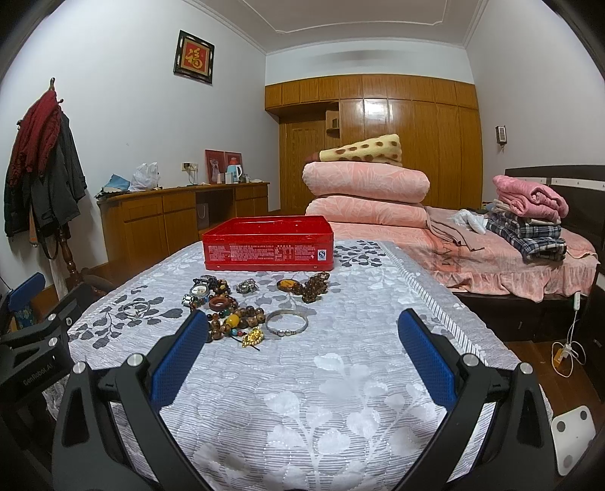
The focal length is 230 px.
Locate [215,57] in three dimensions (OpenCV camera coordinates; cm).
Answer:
(-117.4, -254.5, 215.4)

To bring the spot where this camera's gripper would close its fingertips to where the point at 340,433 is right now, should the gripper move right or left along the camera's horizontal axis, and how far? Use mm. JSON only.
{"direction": "right", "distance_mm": 23}

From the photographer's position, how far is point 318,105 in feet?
11.035

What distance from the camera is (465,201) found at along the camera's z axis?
9.315 feet

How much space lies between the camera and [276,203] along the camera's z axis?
13.869ft

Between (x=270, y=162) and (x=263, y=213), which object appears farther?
(x=270, y=162)

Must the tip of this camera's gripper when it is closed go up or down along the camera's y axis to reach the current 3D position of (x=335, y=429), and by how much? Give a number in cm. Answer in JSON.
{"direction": "down", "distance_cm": 8.5}

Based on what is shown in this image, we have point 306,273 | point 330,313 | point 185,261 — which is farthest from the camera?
point 185,261

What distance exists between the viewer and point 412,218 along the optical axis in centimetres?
102.9

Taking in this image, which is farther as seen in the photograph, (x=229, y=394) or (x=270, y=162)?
(x=270, y=162)

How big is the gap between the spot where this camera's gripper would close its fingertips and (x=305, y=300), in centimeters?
18.0

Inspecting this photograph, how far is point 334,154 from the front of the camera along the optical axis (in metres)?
1.145

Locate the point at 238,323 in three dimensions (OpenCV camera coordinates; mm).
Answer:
(-73, 86, 245)

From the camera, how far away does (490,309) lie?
716 millimetres

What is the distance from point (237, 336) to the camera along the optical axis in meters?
0.231

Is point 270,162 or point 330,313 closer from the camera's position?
point 330,313

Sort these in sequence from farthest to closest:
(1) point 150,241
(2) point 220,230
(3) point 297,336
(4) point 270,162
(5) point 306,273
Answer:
(4) point 270,162 > (1) point 150,241 > (2) point 220,230 > (5) point 306,273 > (3) point 297,336

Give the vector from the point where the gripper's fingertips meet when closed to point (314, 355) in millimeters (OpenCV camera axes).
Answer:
(9, 65, 73)

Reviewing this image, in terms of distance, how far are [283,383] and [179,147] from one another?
260.7 cm

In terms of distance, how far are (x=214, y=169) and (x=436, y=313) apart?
292.5 cm

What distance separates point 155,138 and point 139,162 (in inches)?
12.10

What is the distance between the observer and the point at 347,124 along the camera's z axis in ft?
10.378

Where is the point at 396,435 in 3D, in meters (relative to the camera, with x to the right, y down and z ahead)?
(0.062, 0.124, 0.107)

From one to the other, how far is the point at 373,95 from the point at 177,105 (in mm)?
2748

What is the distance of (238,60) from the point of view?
259.3 cm

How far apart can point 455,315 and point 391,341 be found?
0.106 meters

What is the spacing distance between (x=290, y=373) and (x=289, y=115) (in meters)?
4.492
